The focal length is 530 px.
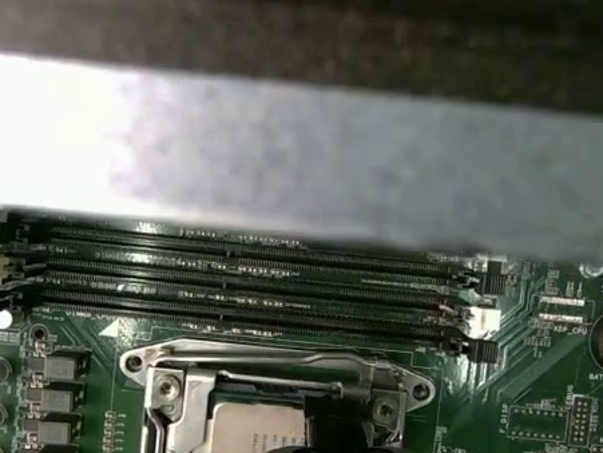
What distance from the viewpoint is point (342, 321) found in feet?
0.564

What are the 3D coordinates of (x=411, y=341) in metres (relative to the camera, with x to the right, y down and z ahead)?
(0.036, 0.037, 0.173)

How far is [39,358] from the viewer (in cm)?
17.2

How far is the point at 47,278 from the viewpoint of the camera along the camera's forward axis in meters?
0.169

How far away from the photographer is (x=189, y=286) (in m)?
0.171

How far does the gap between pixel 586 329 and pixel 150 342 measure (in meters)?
0.144

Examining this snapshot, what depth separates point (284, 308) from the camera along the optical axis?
172mm

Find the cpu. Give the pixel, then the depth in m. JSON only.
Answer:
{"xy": [244, 433], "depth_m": 0.167}

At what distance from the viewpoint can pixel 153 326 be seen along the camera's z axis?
173 millimetres

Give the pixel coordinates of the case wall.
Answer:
(304, 169)

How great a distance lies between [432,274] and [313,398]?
0.055 m

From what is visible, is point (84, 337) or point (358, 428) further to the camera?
point (84, 337)

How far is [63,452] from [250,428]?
6.1 cm

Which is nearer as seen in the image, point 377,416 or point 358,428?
point 358,428

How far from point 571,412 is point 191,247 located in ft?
0.451

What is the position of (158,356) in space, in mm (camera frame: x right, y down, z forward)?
(-46, 42, 172)

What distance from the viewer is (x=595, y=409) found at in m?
0.176

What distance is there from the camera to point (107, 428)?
0.570ft

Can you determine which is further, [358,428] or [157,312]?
[157,312]
